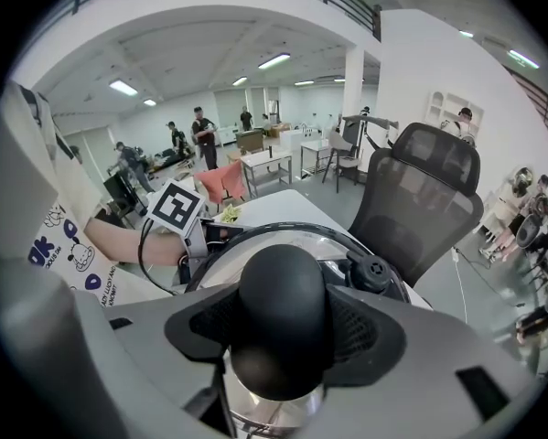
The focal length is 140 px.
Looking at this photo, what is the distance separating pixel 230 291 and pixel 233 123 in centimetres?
700.4

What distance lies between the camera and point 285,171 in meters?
2.310

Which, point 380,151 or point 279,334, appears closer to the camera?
point 279,334

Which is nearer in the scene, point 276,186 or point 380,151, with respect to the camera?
point 380,151

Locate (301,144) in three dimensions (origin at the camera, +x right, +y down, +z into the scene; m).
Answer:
(0.508, -1.418, 2.395)

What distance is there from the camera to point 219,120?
16.231 ft

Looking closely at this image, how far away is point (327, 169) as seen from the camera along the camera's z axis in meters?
1.954

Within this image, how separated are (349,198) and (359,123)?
46.32 inches

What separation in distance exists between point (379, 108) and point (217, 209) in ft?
12.719

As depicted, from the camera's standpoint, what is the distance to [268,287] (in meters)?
0.077

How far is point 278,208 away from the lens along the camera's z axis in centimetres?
62.3

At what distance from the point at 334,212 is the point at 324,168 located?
4.541 ft

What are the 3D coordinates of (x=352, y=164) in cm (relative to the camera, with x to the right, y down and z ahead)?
(110.9, -78.8, 170.4)

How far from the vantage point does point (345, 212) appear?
1.676 m

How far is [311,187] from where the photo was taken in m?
2.195

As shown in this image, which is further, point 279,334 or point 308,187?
point 308,187

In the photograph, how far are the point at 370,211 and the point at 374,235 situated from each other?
12.2cm

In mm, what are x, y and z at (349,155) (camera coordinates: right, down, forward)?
(1229, -1057, 1941)

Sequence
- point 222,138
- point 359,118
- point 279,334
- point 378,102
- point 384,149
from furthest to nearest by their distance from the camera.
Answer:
1. point 222,138
2. point 378,102
3. point 359,118
4. point 384,149
5. point 279,334

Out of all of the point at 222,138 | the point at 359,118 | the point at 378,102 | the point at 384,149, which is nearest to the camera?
the point at 384,149

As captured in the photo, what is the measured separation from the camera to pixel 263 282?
7.9 cm

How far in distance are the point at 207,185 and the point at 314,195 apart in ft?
4.942

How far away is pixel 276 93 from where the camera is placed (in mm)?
5232
